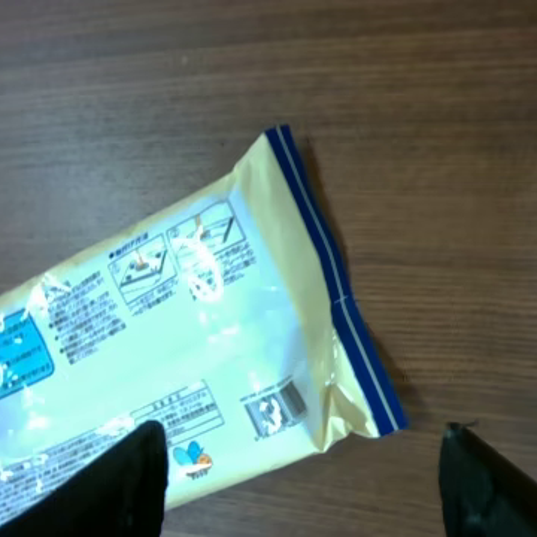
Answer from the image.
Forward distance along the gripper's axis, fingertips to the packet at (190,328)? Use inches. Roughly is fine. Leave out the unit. 4
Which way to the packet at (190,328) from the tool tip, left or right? left
